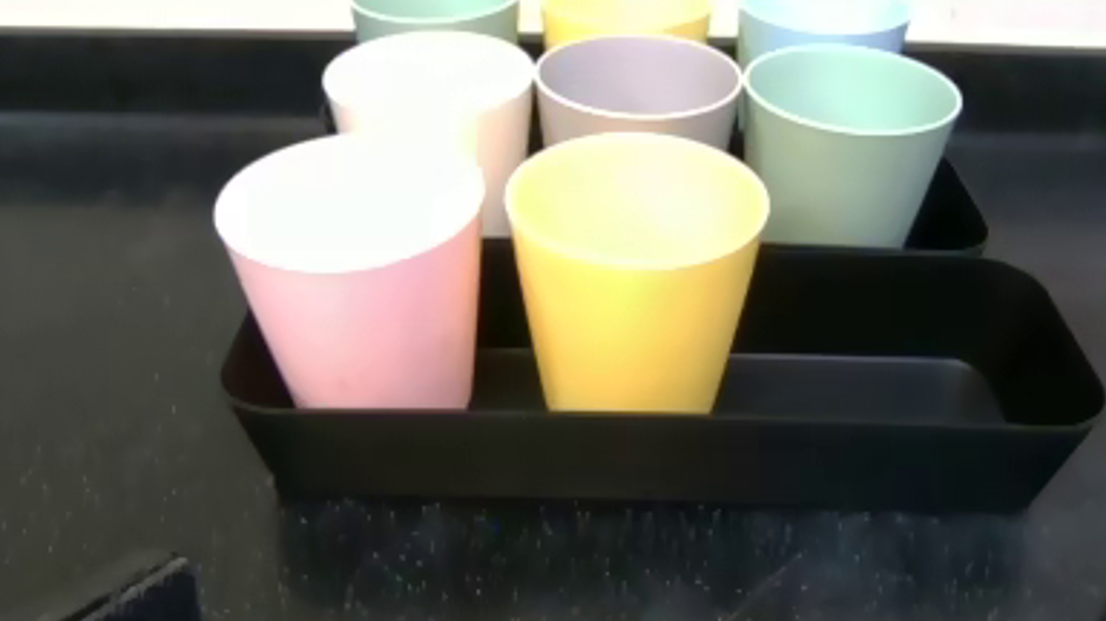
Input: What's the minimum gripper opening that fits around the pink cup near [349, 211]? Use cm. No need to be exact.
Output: ~6 cm
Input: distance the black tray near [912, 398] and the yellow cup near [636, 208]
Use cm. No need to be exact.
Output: ~12 cm
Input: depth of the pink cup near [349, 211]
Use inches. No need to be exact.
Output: ~11 in
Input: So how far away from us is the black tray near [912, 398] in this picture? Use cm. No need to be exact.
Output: ~32 cm
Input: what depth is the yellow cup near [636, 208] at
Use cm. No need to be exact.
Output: ~30 cm
